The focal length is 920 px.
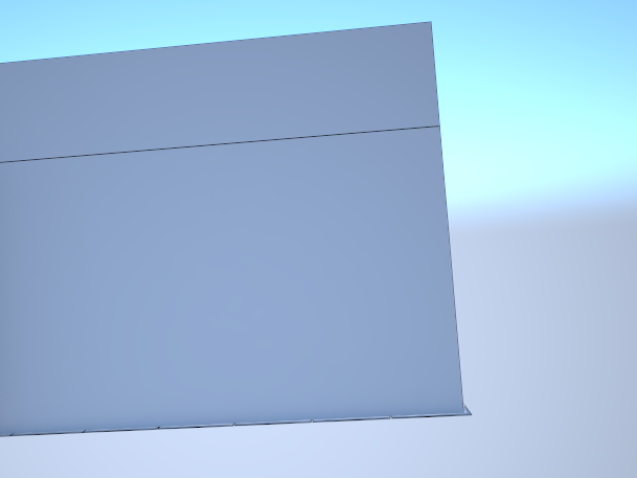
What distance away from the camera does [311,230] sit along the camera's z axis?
7.33 m

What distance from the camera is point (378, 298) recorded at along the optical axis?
7.31 meters

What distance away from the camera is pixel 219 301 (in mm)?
7346

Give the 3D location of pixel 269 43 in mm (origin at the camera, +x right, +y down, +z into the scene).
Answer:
(-393, -1575, 7358)

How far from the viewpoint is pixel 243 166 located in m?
7.35

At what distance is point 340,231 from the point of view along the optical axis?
7.32 meters

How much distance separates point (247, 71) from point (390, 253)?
185 centimetres

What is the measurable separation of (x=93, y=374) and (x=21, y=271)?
1036 mm

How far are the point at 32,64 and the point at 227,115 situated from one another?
5.56 feet

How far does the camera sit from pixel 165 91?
738 cm

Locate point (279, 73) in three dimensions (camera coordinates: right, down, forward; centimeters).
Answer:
(-31, -133, 735)

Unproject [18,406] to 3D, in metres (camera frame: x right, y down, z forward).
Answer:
(-2.44, 1.37, 7.39)

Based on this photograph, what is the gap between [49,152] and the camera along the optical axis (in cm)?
741

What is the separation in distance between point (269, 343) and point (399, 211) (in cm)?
146

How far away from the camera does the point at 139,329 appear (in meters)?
7.36

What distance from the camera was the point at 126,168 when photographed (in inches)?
291

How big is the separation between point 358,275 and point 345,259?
0.51ft

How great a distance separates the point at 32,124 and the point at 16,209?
28.1 inches
